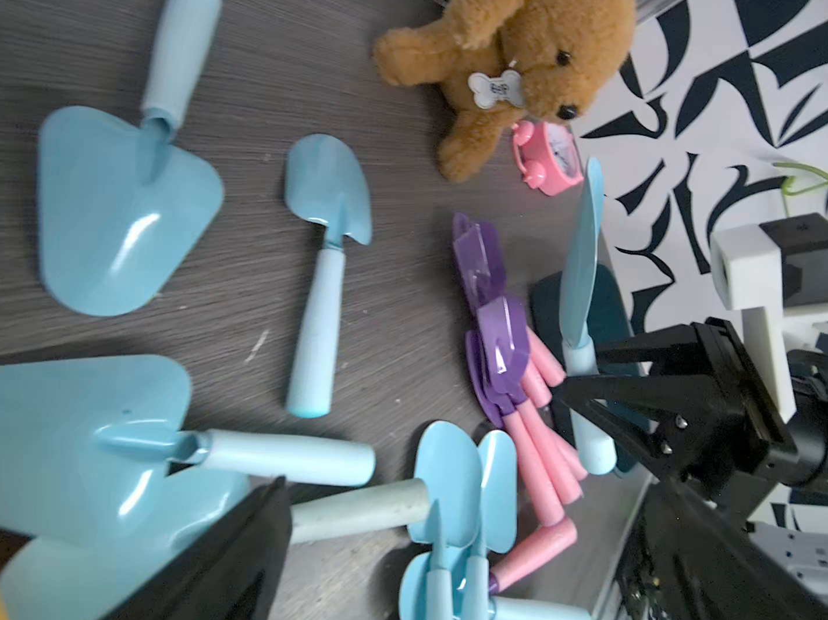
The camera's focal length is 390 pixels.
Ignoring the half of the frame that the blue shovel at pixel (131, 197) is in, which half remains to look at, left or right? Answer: Right.
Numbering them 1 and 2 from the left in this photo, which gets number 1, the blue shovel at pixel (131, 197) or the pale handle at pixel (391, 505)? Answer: The blue shovel.
